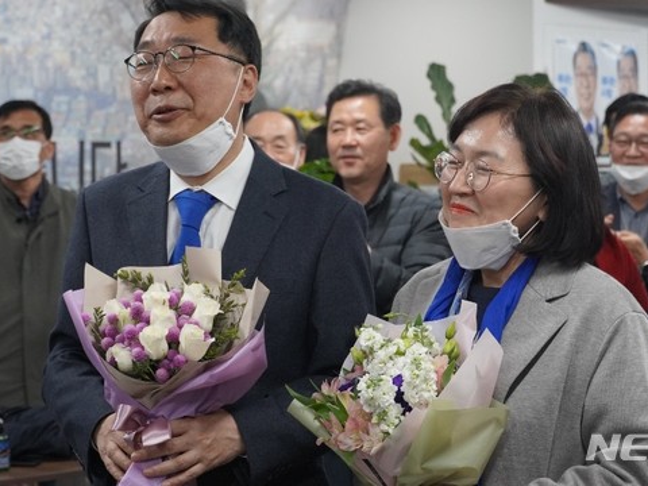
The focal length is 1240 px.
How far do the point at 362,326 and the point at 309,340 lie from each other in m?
0.19

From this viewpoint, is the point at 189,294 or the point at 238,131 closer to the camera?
the point at 189,294

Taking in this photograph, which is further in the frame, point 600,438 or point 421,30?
point 421,30

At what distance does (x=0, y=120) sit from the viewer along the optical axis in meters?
5.25

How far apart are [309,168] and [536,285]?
2.78 metres

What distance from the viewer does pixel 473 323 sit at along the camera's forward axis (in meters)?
2.04

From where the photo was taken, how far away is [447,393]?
193 cm

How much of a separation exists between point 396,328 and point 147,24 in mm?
829

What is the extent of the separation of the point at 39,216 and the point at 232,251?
2.94m

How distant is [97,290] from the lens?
83.3 inches

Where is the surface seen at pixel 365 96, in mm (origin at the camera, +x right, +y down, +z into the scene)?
(151, -536, 4544)

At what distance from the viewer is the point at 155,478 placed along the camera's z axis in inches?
84.7

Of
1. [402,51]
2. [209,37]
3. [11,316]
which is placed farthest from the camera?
[402,51]

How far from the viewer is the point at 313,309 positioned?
2281 millimetres

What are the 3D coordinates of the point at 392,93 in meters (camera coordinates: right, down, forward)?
(0.25, -0.55, 4.60)

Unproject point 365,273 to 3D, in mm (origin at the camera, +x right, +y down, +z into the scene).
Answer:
(77, 57, 2337)

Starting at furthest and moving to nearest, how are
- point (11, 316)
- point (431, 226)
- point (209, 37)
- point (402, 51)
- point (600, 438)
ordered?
1. point (402, 51)
2. point (11, 316)
3. point (431, 226)
4. point (209, 37)
5. point (600, 438)

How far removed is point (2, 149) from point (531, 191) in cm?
345

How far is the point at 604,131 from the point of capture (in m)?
7.84

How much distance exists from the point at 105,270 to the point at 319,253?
401 mm

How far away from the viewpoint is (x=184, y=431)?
2.12 meters

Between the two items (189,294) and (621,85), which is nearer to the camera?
(189,294)

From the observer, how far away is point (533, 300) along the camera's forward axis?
82.0 inches
